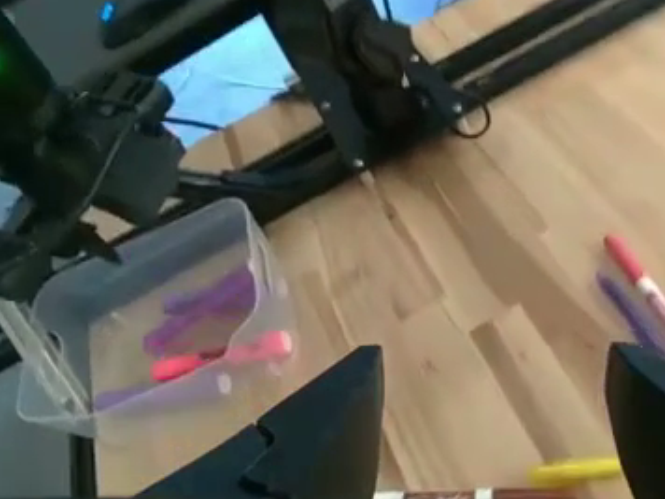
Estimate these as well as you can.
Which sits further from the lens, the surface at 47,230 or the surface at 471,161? The surface at 471,161
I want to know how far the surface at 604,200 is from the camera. About 46.3 centimeters
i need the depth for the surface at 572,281 About 43.4 centimeters
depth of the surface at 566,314 About 41.9 centimeters
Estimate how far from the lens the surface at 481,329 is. About 44.3 centimeters
